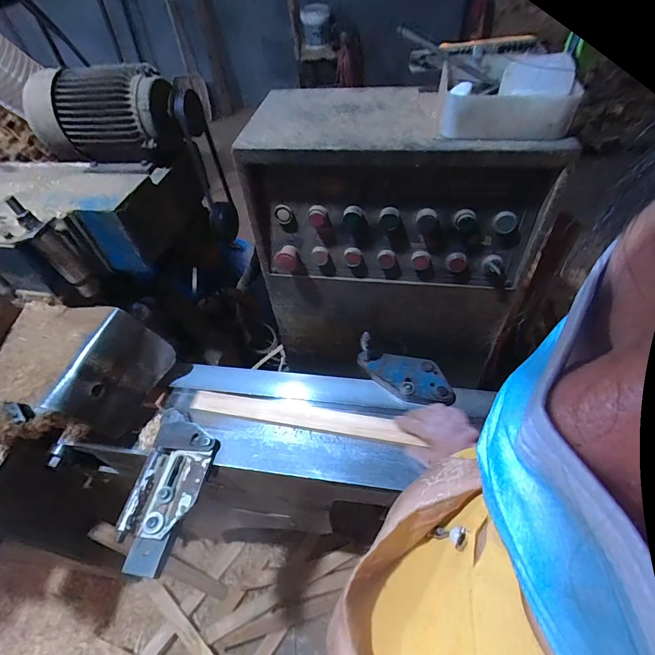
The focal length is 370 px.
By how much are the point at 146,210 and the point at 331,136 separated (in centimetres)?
50.6

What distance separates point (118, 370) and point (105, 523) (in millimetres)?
569

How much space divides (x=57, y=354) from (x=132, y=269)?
0.239m

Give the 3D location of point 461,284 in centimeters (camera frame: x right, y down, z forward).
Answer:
(22.6, -7.2, 62.3)

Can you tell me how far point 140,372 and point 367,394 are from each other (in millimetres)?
439

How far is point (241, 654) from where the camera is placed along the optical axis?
1083 millimetres

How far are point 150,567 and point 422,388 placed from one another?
1.777ft

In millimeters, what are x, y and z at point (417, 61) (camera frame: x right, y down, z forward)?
(134, -399, 555)

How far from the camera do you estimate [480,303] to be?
0.649 meters

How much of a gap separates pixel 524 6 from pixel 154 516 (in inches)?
113.38

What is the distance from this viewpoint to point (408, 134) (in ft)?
1.599

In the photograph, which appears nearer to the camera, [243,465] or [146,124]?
[243,465]

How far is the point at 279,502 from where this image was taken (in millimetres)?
787

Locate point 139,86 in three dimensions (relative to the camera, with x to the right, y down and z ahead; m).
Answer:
(-0.363, -0.466, 0.717)

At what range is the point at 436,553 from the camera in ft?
0.917

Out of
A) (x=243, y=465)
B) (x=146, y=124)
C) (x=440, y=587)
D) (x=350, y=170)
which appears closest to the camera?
(x=440, y=587)

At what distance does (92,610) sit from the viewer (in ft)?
3.832

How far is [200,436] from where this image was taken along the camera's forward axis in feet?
2.281

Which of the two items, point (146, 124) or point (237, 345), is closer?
point (146, 124)

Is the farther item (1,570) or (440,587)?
(1,570)

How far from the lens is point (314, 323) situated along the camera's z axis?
75.8cm

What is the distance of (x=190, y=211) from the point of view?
0.885m

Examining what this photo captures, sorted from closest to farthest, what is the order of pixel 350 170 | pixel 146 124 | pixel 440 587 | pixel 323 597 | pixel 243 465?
pixel 440 587
pixel 350 170
pixel 243 465
pixel 146 124
pixel 323 597
